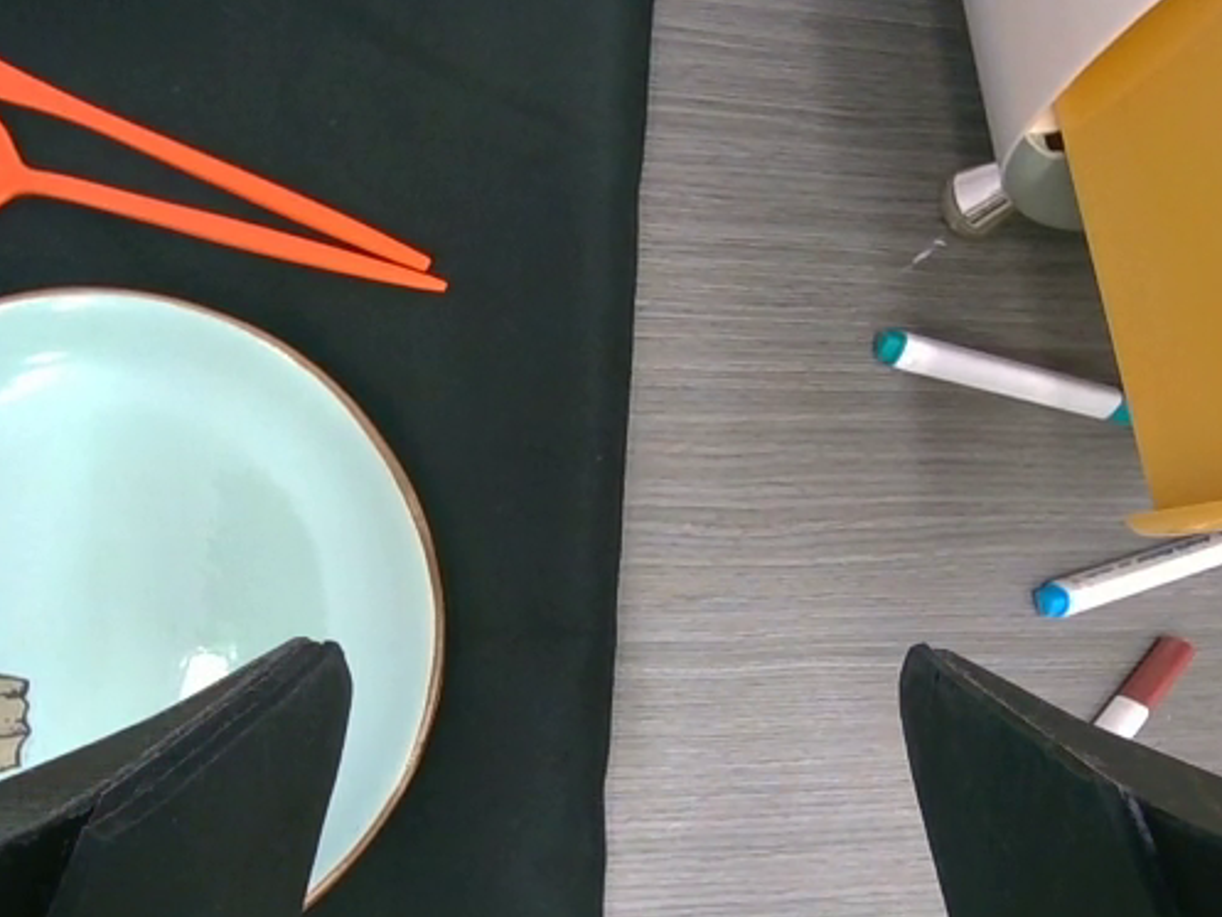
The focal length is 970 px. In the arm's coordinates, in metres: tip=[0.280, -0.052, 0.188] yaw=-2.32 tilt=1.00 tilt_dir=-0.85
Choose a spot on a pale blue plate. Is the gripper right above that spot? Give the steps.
Pale blue plate: at (114, 475)
Spot straight below the gripper: (545, 659)
Gap right in the picture: about -0.132 m
Gap up in the picture: about 0.055 m
Picture right, in the arm's axes = (cos(yaw), sin(yaw)) = (cos(-2.32), sin(-2.32)) = (-0.681, -0.732)
Picture up, in the arm's axes = (-sin(yaw), cos(yaw)) = (0.732, -0.681)
Move = gap right * picture right + gap up * picture up = -0.132 * (-0.681, -0.732) + 0.055 * (0.732, -0.681) = (0.130, 0.059) m
Goal = tip + move = (0.280, -0.052) + (0.130, 0.059) = (0.410, 0.007) m
Length of the move = sqrt(0.130^2 + 0.059^2) = 0.143 m
Lined up (within 0.02 m)? 0.143 >= 0.02, so no
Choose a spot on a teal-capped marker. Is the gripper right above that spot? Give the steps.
Teal-capped marker: at (906, 352)
Spot straight below the gripper: (545, 659)
Gap right in the picture: about 0.124 m
Gap up in the picture: about 0.107 m
Picture right, in the arm's axes = (cos(yaw), sin(yaw)) = (cos(-2.32), sin(-2.32)) = (-0.681, -0.732)
Picture up, in the arm's axes = (-sin(yaw), cos(yaw)) = (0.732, -0.681)
Move = gap right * picture right + gap up * picture up = 0.124 * (-0.681, -0.732) + 0.107 * (0.732, -0.681) = (-0.006, -0.164) m
Goal = tip + move = (0.280, -0.052) + (-0.006, -0.164) = (0.274, -0.216) m
Length of the move = sqrt((-0.006)^2 + (-0.164)^2) = 0.164 m
Lined up (within 0.02 m)? 0.164 >= 0.02, so no
